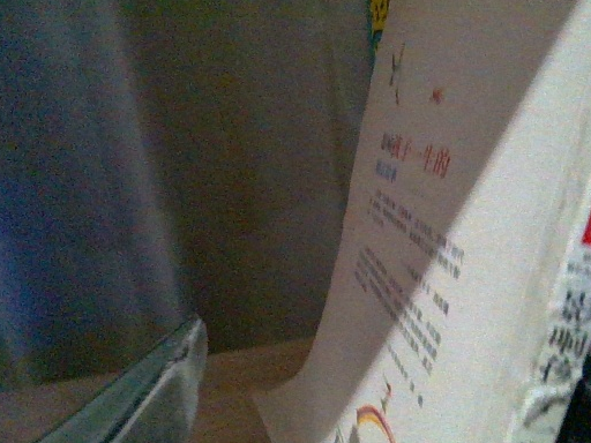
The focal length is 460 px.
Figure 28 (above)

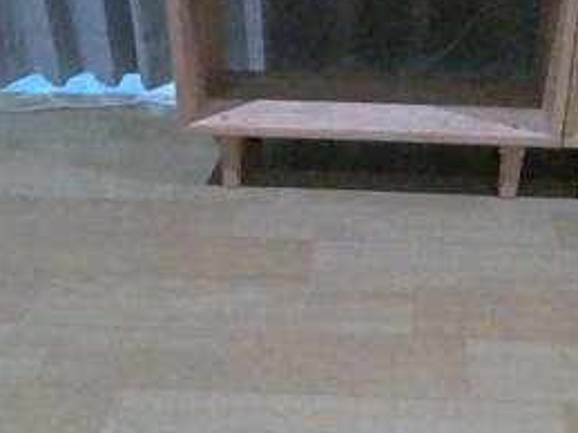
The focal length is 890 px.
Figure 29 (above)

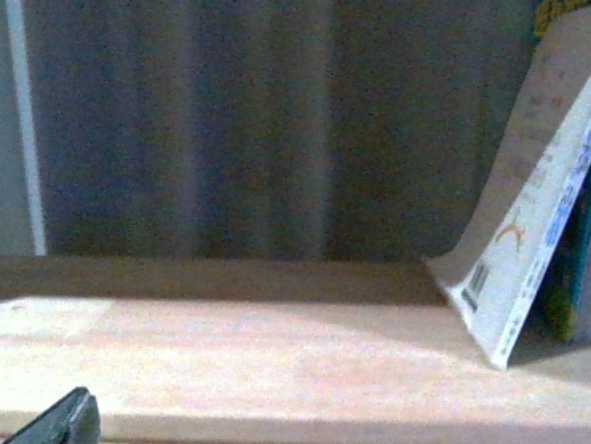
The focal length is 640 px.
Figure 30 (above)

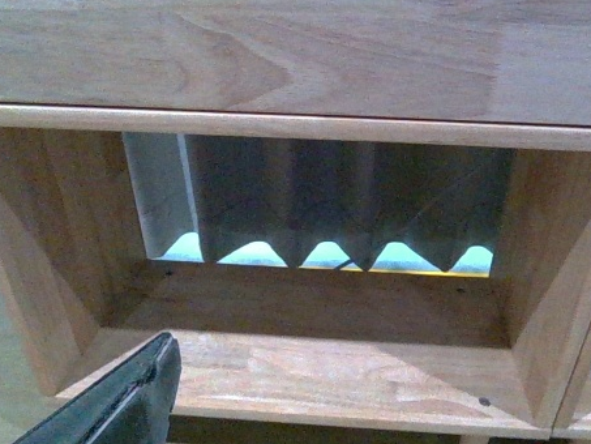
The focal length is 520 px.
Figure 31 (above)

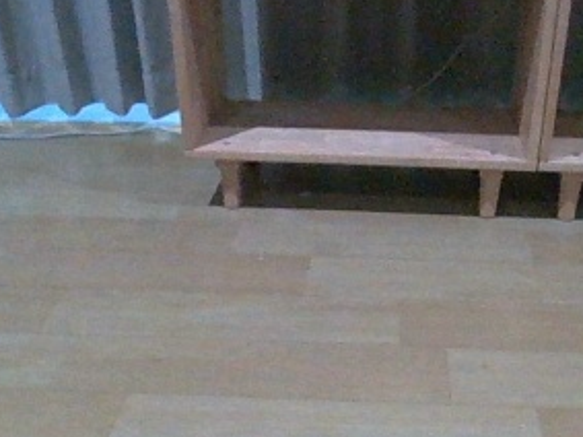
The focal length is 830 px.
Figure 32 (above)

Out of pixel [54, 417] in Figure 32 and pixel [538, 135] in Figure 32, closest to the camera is pixel [54, 417] in Figure 32.
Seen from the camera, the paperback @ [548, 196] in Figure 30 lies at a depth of 35.9 centimeters.
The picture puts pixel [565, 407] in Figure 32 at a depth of 93.8 centimeters.
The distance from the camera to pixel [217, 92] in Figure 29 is 165.8 centimeters.
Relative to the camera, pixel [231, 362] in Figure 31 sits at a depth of 66.7 centimeters.
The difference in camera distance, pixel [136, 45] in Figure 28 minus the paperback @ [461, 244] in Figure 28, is 27.6 centimeters.
